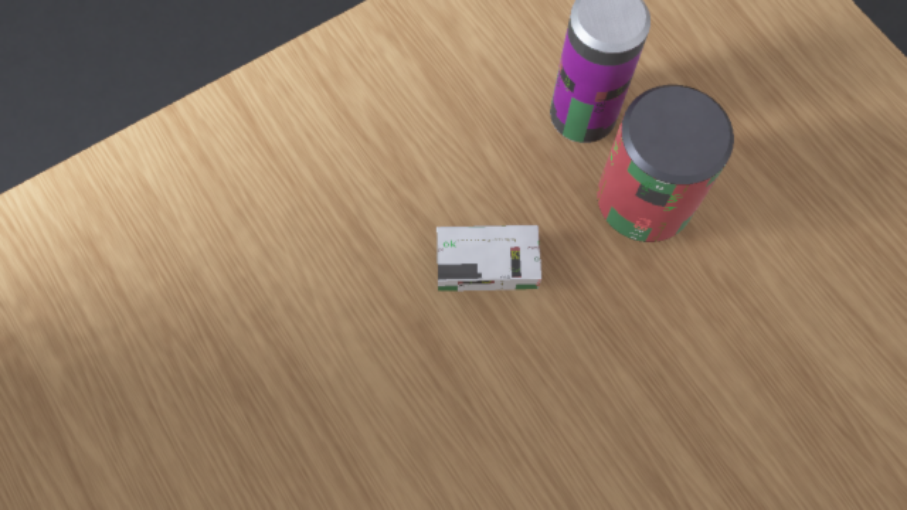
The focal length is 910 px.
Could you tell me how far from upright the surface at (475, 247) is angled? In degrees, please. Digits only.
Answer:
90
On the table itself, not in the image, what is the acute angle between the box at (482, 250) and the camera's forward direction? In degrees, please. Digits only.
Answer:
87
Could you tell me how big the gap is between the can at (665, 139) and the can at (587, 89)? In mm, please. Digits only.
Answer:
21
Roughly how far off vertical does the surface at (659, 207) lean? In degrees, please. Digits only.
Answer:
0
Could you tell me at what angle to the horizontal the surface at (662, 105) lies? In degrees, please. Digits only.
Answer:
0
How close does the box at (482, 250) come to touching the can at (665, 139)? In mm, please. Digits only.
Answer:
54
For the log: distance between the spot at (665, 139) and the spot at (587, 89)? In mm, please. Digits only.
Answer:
76
